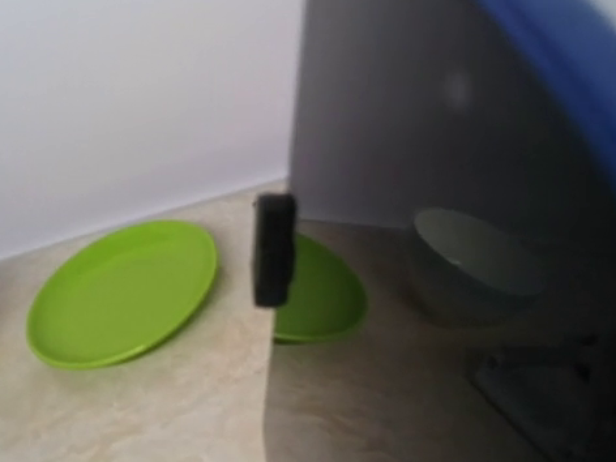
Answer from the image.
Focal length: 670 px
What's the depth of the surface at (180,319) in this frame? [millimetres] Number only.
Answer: 420
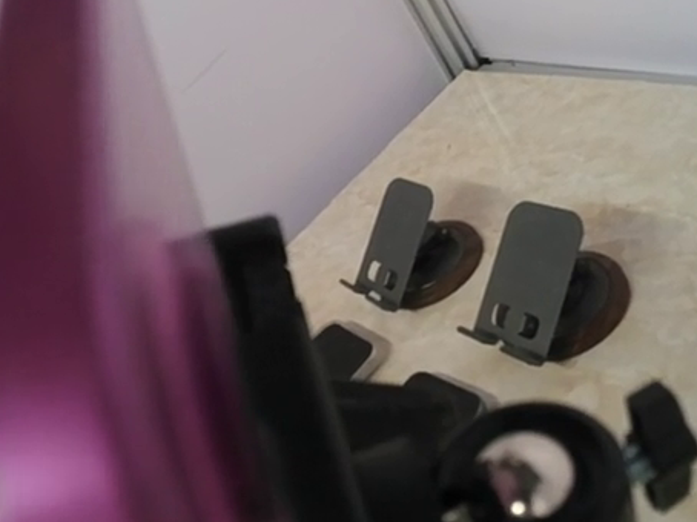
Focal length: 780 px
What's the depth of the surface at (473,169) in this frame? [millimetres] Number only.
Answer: 700
